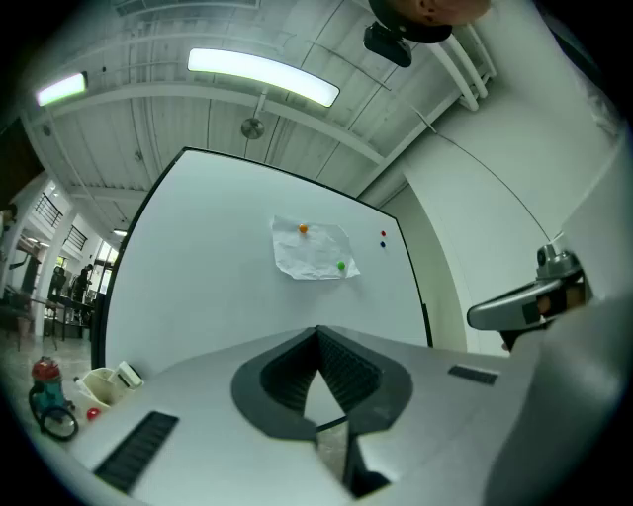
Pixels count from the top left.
Between point (x=316, y=146) and point (x=187, y=248), the one closer to the camera is point (x=187, y=248).
Between point (x=339, y=269) and point (x=336, y=310), the one closer to the camera is point (x=336, y=310).
Between point (x=389, y=236) and point (x=410, y=187), the one closer to the camera is point (x=389, y=236).
